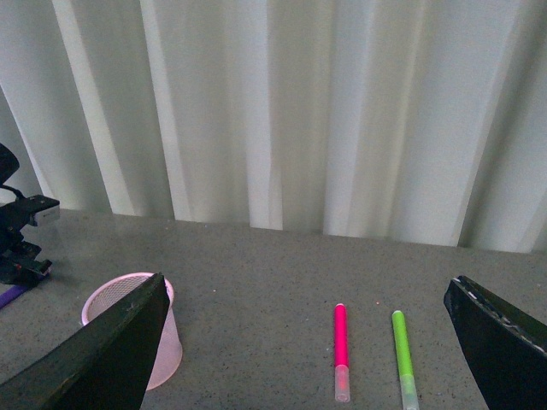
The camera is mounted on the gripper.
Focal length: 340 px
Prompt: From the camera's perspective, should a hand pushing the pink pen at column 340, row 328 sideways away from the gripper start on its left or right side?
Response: left

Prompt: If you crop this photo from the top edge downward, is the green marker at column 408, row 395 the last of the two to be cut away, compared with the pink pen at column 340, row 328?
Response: yes

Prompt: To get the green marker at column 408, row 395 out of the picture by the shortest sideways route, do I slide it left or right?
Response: right

